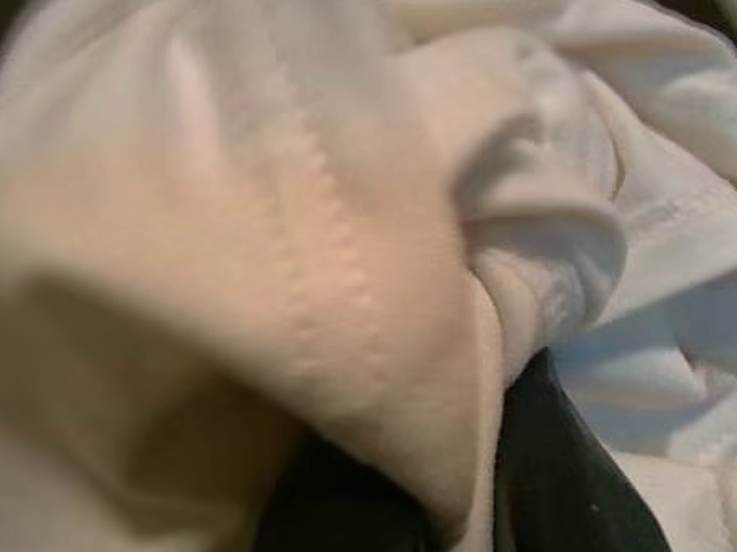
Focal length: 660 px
Prompt: How far does pixel 247,290 lie from the point of view of this shot?
Response: Its depth is about 6 centimetres.

Prompt: From where this photo was taken, how far away is pixel 216,169?
Response: Close to 6 centimetres.

Prompt: How far is pixel 339,15 located from pixel 242,467?
Response: Just about 5 centimetres.

Prompt: Depth reading at pixel 478,242?
Response: That's 7 centimetres.

Prompt: If you stretched a string from pixel 247,290 straight to pixel 329,368, how long would it be?
Response: roughly 1 centimetre

Prompt: depth of pixel 242,467
Response: 7 centimetres.

Prompt: In the actual world, pixel 261,522 is how far from pixel 216,169?
Response: Looks like 3 centimetres.

